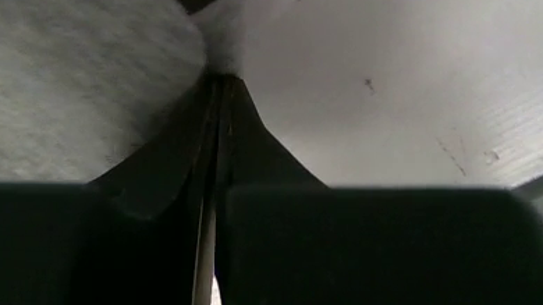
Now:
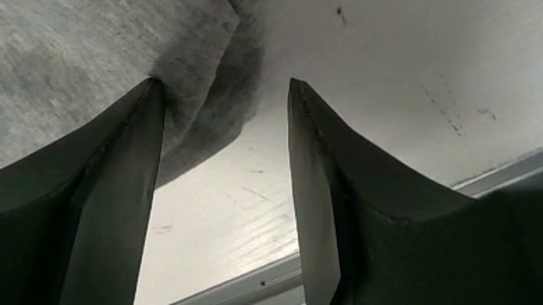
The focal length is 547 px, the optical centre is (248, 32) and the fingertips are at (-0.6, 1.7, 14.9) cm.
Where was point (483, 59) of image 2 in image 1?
[495, 112]
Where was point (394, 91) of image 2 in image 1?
[411, 144]
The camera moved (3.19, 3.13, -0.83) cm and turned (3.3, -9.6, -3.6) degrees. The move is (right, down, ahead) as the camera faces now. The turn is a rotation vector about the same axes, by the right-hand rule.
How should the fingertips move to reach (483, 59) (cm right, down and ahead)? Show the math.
Same point in image 1: (495, 112)
Lens distortion: small
Without the rotation = (495, 112) rotated by (-3.3, 9.6, 3.6) degrees = (612, 174)
Disparity in x = 612 - 483 = 129 px
Pixels from centre = 612 - 248 = 364 px
Depth = (focal length · move right - pixels from centre · move ahead) / disparity = (547 · 3.19 - 364 · (-0.83)) / 129 = (1744.93 - (-302.12)) / 129 = 2047.05 / 129 = 15.9 cm
Right of the camera = (x - centre x) · depth / focal length = (483 - 248) · 15.9 / 547 = 6.8 cm
Down from the camera = (y - centre y) · depth / focal length = (59 - 32) · 15.9 / 547 = 0.8 cm
Offset = (right, down, depth) - fingertips = (6.8, 0.8, 15.9) - (-0.6, 1.7, 14.9) = (7.4, -0.9, 1.0) cm
If I closed now, would that point be between the fingertips? no
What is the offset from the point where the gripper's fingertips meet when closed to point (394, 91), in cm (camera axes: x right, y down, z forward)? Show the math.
Same point in image 1: (411, 144)
Lens distortion: small
Without the rotation = (411, 144) rotated by (-3.3, 9.6, 3.6) degrees = (511, 200)
Disparity in x = 511 - 394 = 117 px
Pixels from centre = 511 - 248 = 263 px
Depth = (focal length · move right - pixels from centre · move ahead) / disparity = (547 · 3.19 - 263 · (-0.83)) / 117 = (1744.93 - (-218.29)) / 117 = 1963.22 / 117 = 16.8 cm
Right of the camera = (x - centre x) · depth / focal length = (394 - 248) · 16.8 / 547 = 4.5 cm
Down from the camera = (y - centre y) · depth / focal length = (91 - 32) · 16.8 / 547 = 1.8 cm
Offset = (right, down, depth) - fingertips = (4.5, 1.8, 16.8) - (-0.6, 1.7, 14.9) = (5.1, 0.1, 1.9) cm
If I closed now, would that point be between the fingertips? no
